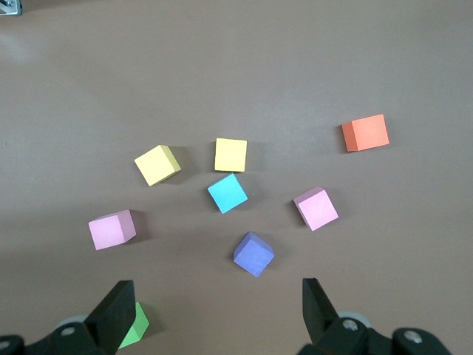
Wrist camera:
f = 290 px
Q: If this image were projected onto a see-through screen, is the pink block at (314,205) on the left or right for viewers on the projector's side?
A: Right.
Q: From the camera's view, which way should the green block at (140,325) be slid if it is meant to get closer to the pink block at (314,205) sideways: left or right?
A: Right.
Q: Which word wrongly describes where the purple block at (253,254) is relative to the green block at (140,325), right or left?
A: Left.
